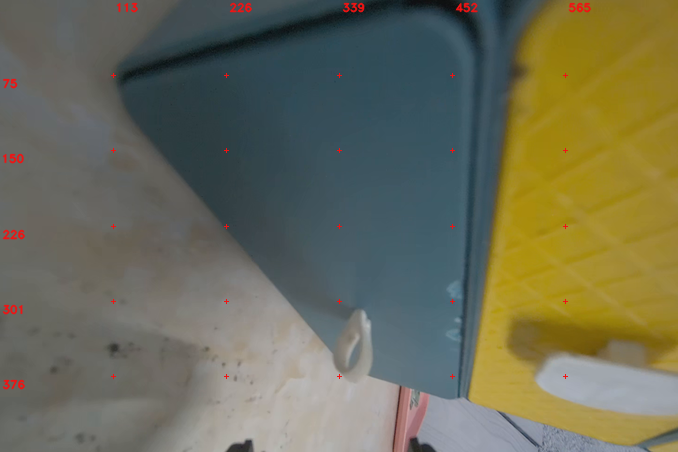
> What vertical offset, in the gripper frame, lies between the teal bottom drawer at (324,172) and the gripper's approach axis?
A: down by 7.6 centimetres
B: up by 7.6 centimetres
B
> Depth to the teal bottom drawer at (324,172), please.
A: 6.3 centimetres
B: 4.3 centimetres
A
